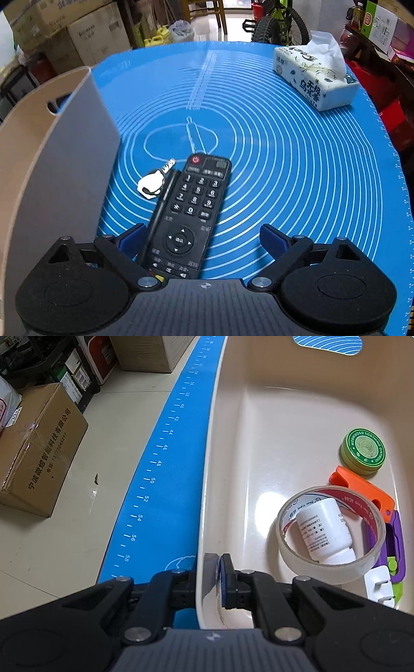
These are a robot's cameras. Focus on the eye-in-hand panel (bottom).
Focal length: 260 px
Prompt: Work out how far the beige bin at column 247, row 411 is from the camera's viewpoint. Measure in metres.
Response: 0.264

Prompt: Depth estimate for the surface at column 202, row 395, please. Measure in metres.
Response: 0.286

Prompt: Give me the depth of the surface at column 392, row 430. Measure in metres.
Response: 0.234

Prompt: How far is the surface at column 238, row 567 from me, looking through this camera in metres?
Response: 0.204

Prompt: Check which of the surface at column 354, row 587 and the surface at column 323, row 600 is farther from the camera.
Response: surface at column 354, row 587

